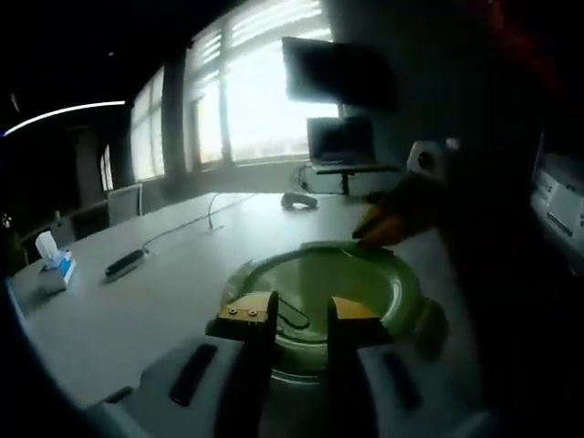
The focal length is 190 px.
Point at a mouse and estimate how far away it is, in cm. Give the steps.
Location: (299, 200)
Edges: (281, 201), (318, 201)
Size in the image = 318 - 281 = 37 px
Physical size ≈ 13.0 cm
Distance from the camera = focal length × physical size / size in the image = 190 × 13.0 / 37 = 66.8 cm
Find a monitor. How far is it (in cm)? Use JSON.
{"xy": [339, 141], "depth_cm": 94.2}
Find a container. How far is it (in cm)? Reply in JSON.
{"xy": [401, 315], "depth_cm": 10.4}
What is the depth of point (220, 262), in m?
0.337
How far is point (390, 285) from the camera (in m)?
0.142
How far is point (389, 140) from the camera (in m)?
1.013
